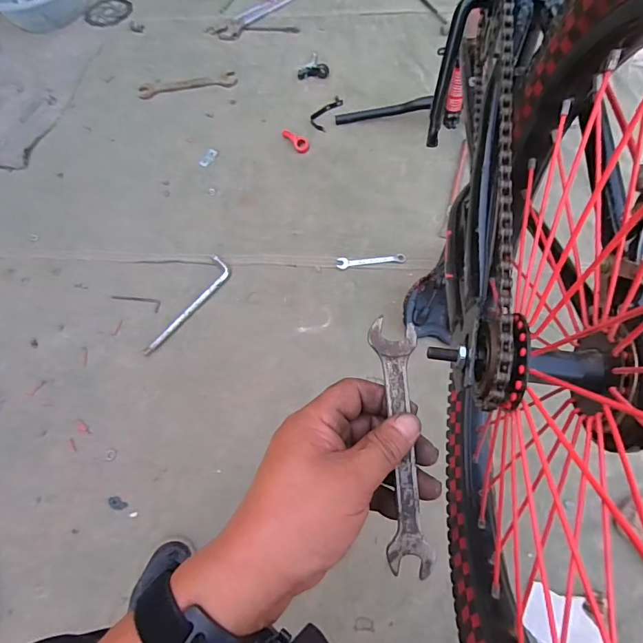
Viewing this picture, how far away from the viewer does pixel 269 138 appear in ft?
3.42

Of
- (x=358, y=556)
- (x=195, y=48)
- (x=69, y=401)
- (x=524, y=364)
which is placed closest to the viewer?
(x=524, y=364)

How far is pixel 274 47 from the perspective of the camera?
117.7 centimetres

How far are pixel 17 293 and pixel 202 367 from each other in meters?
0.43

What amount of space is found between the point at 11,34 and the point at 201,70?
55.9cm

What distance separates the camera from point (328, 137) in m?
1.02

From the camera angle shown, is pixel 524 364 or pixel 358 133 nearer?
pixel 524 364

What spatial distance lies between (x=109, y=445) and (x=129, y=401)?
82mm

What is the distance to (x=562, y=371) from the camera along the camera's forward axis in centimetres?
28.7

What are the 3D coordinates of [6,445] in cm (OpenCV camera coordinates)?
(-57.3, 22.6, 78.3)

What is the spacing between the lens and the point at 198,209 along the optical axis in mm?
972

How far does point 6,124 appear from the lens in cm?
108.9

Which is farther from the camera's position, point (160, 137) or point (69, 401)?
point (160, 137)

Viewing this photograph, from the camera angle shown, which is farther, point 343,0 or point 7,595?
point 343,0

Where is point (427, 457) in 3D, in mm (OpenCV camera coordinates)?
(67, 85, 269)

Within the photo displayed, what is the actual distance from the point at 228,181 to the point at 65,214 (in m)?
0.38

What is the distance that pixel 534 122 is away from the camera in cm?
35.4

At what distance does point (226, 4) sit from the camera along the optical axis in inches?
49.26

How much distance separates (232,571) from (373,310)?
2.193ft

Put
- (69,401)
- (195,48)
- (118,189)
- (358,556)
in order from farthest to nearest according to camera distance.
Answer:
(195,48) > (118,189) > (69,401) > (358,556)

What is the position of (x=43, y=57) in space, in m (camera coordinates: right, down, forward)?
(-0.766, -0.728, 1.187)

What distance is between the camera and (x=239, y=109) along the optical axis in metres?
1.08

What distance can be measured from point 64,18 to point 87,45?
128 mm
